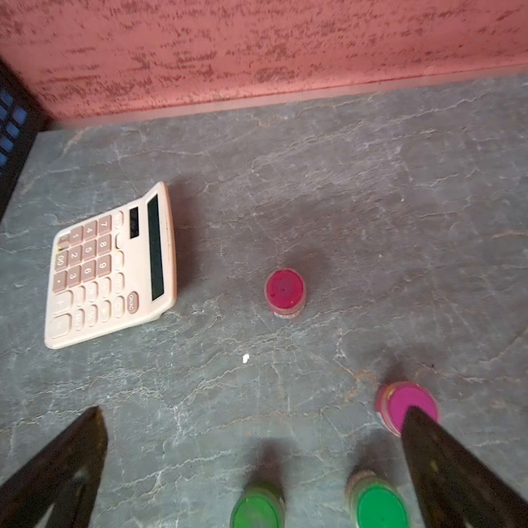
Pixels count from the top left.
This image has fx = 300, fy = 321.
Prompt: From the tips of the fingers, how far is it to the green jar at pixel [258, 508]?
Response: It's 13.0 centimetres.

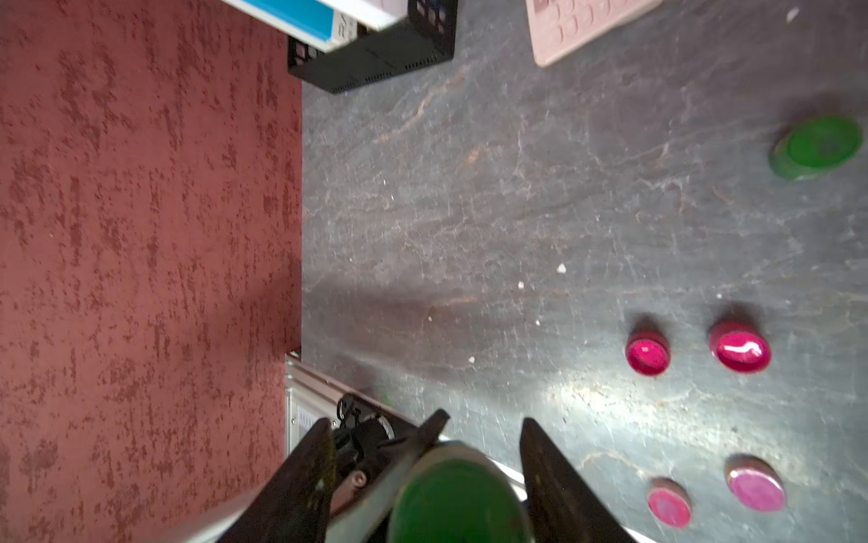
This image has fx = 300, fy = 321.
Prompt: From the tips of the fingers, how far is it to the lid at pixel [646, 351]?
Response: It's 25.6 centimetres.

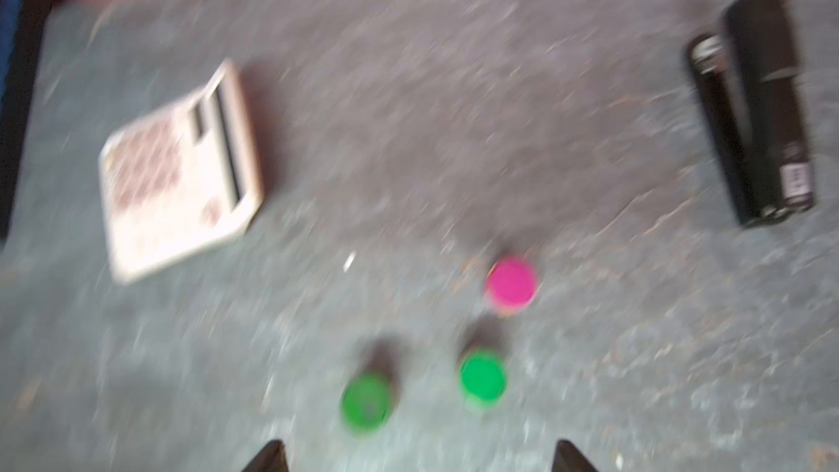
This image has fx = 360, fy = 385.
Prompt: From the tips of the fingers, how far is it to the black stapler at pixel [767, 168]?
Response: It's 29.7 centimetres.

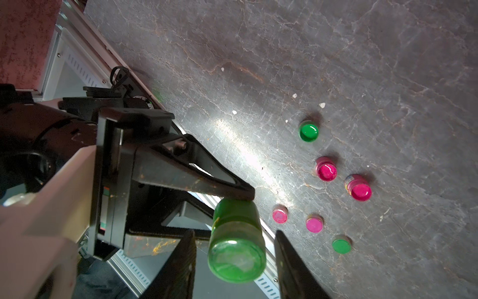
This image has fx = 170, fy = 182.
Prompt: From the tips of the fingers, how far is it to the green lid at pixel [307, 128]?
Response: It's 22.9 centimetres.

